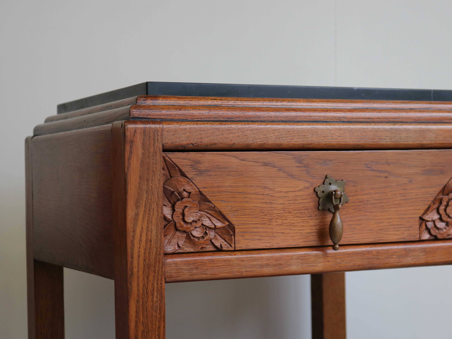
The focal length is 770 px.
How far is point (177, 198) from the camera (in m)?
0.715
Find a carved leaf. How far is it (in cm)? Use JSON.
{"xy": [191, 216], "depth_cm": 71.8}
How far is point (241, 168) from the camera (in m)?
0.730
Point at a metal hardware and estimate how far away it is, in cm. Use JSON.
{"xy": [333, 205], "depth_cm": 75.1}
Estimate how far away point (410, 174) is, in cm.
78.3
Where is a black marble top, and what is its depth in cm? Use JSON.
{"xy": [257, 91], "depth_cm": 78.2}
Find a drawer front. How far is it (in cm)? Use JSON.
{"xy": [293, 198], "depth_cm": 74.8}
